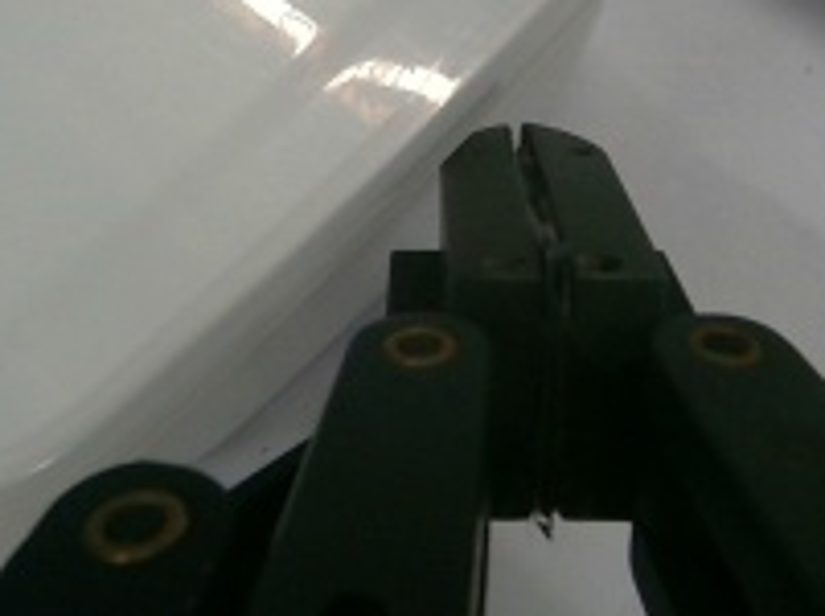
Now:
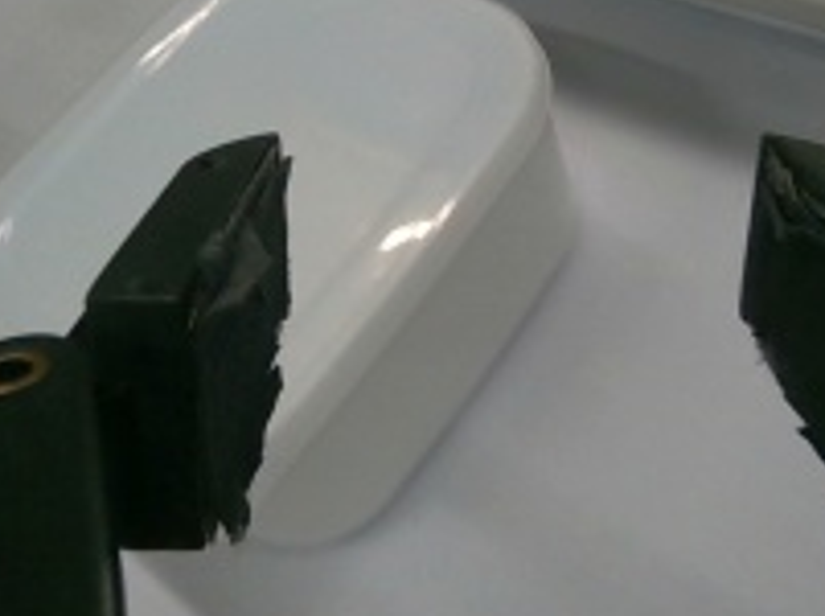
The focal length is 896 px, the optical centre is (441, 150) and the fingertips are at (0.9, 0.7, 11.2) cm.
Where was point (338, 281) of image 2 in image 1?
[249, 135]
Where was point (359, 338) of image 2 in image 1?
[273, 278]
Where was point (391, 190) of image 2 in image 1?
out of view
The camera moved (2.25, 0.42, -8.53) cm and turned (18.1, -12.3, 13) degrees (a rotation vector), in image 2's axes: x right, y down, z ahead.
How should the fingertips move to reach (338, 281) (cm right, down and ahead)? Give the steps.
Same point in image 1: (249, 135)
Lens distortion: small
Without the rotation = (249, 135) rotated by (-18.1, 12.3, -13) degrees = (474, 446)
Shift in y = 446 − 281 = 165 px
Pixels from centre = 446 − 150 = 296 px
Depth = (focal length × move down − pixels from centre × move ahead) ÷ shift = (896 × 0.42 − 296 × (-8.53)) ÷ 165 = (376.32 − (-2524.88)) ÷ 165 = 2901.2 ÷ 165 = 17.6 cm
Right of the camera = (x − centre x) × depth ÷ focal length = (338 − 441) × 17.6 ÷ 896 = -2.0 cm
Down from the camera = (y − centre y) × depth ÷ focal length = (281 − 150) × 17.6 ÷ 896 = 2.6 cm
From the fingertips = (right, down, depth) − fingertips = (-2.0, 2.6, 17.6) − (0.9, 0.7, 11.2) = (-2.9, 1.9, 6.4) cm
Between the fingers? no
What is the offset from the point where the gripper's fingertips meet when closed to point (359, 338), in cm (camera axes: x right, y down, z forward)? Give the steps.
Same point in image 1: (273, 278)
Lens distortion: small
Without the rotation = (273, 278) rotated by (-18.1, 12.3, -13) degrees = (530, 602)
Shift in y = 602 − 338 = 264 px
Pixels from centre = 602 − 150 = 452 px
Depth = (focal length × move down − pixels from centre × move ahead) ÷ shift = (896 × 0.42 − 452 × (-8.53)) ÷ 264 = (376.32 − (-3855.56)) ÷ 264 = 4231.88 ÷ 264 = 16.0 cm
Right of the camera = (x − centre x) × depth ÷ focal length = (359 − 441) × 16.0 ÷ 896 = -1.5 cm
Down from the camera = (y − centre y) × depth ÷ focal length = (338 − 150) × 16.0 ÷ 896 = 3.4 cm
From the fingertips = (right, down, depth) − fingertips = (-1.5, 3.4, 16.0) − (0.9, 0.7, 11.2) = (-2.4, 2.7, 4.8) cm
Between the fingers? no
